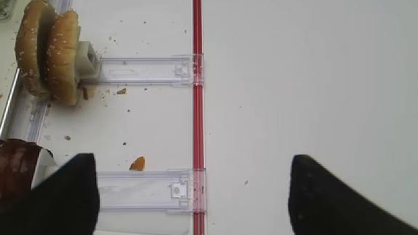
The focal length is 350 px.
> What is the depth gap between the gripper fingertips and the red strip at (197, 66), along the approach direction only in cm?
Roughly 27.8 centimetres ahead of the tips.
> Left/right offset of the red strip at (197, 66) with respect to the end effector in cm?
Roughly 0.6 centimetres right.
